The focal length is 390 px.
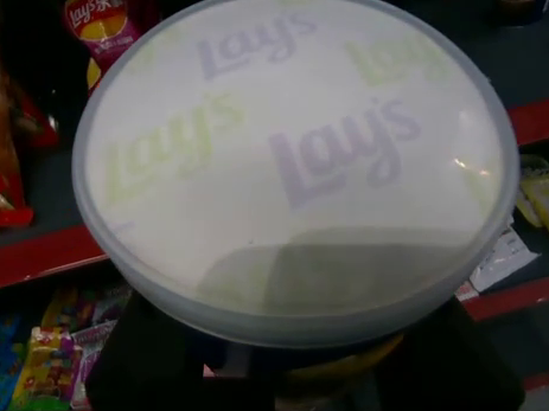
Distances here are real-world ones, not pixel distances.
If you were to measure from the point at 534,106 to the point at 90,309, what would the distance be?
2.615 feet

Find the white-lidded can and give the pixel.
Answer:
(294, 159)

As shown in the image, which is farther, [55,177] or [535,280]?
[535,280]

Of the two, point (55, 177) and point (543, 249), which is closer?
point (55, 177)

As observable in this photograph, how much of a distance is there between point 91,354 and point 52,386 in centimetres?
9.2

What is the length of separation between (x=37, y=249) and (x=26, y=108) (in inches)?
8.91

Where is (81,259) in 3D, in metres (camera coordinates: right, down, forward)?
(-0.182, 0.051, 0.346)

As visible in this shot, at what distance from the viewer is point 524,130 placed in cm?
36.8

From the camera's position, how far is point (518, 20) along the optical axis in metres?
0.50

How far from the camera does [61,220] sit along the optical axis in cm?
35.2

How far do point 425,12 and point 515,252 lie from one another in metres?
0.46

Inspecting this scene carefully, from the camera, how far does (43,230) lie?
0.35 meters

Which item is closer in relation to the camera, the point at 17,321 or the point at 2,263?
the point at 2,263

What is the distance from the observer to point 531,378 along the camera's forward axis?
946 millimetres

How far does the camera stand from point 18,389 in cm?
66.6

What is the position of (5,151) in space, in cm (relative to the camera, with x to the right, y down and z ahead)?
(-28.8, -5.9, 38.9)

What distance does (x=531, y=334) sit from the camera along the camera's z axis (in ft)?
3.30

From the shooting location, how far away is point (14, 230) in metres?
0.35
